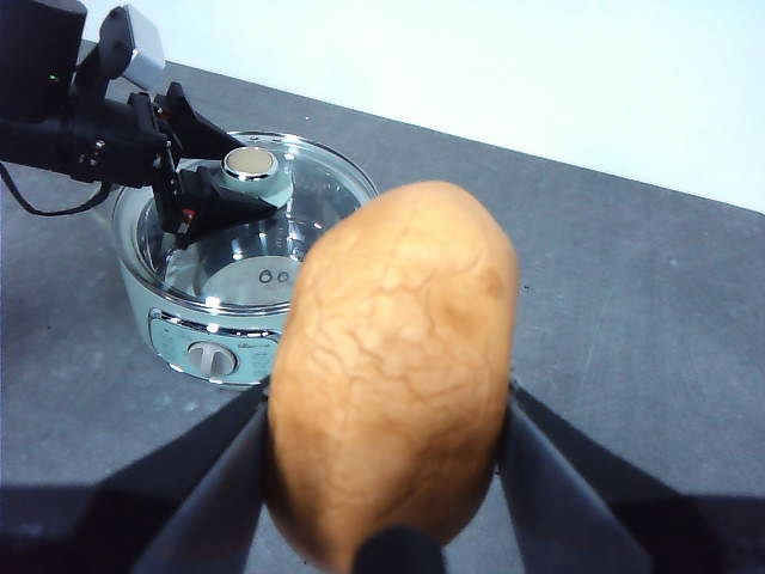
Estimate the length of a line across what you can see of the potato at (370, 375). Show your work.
Real size ≈ 4.8 cm
Edges: (273, 367), (508, 388)
Apparent size = √((508 − 273)² + (388 − 367)²) = 236 px
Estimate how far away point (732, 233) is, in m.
0.77
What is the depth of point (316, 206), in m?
0.58
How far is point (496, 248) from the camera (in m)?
0.11
